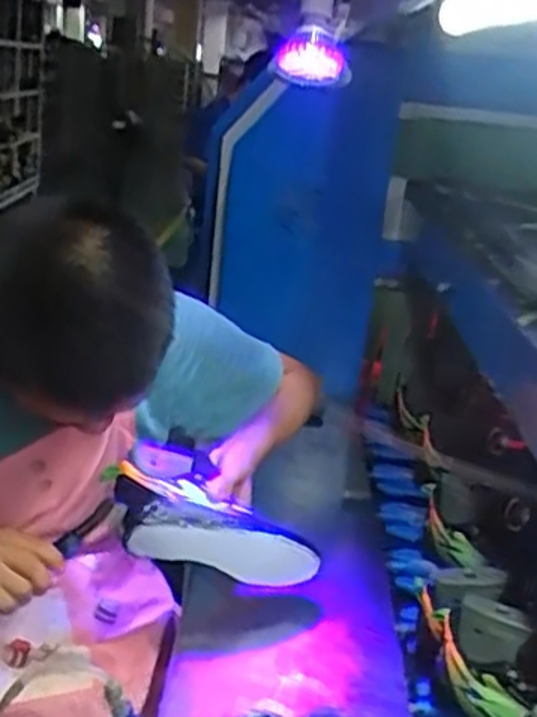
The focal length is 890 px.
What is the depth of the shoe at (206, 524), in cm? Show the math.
Edges: (116, 498), (320, 562)
Actual size across the line of sight ≈ 23.1 cm
Size in pixels = √((320 − 116)² + (562 − 498)²) = 214 px
Depth = focal length × actual size ÷ size in pixels = 890 × 23.1 ÷ 214 = 96.1 cm
